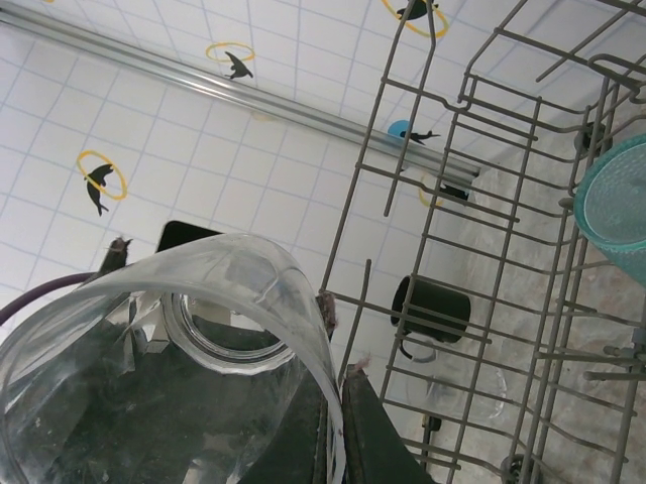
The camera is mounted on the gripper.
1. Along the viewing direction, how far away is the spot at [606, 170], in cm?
Roughly 18.1 centimetres from the viewpoint.
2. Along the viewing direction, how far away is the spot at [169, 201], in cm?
Roughly 73.7 centimetres from the viewpoint.
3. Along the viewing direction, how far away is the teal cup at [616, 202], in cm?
Roughly 17.2 centimetres from the viewpoint.
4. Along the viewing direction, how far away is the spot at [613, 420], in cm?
Roughly 29.6 centimetres from the viewpoint.
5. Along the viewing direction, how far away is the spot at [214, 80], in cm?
Roughly 74.2 centimetres from the viewpoint.
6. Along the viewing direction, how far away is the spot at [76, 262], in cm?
Roughly 70.6 centimetres from the viewpoint.
